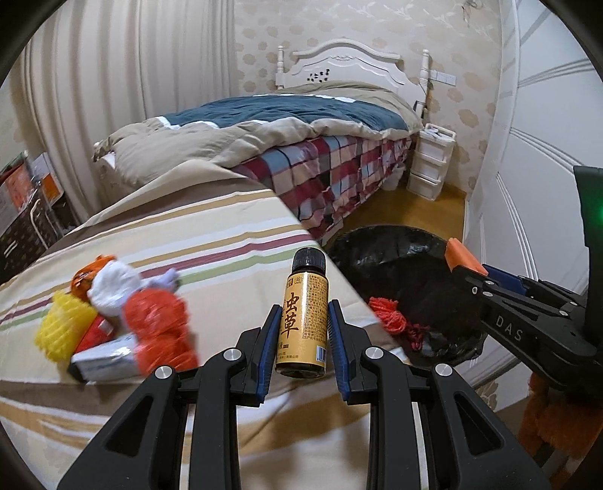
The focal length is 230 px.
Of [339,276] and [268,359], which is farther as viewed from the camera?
[339,276]

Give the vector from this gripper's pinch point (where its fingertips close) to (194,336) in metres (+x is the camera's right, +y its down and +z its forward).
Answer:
(-0.084, 0.030, 0.027)

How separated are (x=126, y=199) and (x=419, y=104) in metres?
2.051

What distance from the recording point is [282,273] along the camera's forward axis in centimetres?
20.8

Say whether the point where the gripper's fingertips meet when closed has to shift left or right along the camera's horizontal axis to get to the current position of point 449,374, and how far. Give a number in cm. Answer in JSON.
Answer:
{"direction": "right", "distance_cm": 5.0}

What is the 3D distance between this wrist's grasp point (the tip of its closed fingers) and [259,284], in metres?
0.077

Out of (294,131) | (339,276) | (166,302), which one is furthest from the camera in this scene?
(294,131)

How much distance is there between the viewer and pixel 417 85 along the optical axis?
1361mm

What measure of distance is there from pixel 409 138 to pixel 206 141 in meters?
1.512

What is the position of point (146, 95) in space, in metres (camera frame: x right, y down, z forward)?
(-1.219, -1.233, 1.170)

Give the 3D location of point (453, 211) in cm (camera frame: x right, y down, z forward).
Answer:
(118.7, -32.8, 152.3)

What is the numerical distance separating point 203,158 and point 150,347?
37.3 centimetres

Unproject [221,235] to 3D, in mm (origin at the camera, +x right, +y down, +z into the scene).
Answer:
(-91, -20, 250)

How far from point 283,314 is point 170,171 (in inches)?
11.86

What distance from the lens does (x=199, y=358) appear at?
14.5cm

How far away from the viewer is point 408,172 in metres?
1.669

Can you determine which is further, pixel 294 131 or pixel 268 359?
pixel 294 131

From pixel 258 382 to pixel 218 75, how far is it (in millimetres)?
2517

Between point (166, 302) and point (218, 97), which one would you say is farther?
point (218, 97)

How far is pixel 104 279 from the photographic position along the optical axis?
146 mm

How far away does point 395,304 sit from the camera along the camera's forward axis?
0.365 m

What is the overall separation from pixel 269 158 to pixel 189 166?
23.8 centimetres

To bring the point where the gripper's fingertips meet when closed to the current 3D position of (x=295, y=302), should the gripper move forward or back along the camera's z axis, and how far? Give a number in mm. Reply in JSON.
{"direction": "back", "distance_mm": 22}

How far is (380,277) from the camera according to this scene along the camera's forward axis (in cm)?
39.2

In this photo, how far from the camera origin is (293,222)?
0.269 metres

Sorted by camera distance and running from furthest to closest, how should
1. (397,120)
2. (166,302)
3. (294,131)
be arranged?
1. (397,120)
2. (294,131)
3. (166,302)

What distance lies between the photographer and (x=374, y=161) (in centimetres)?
101.2
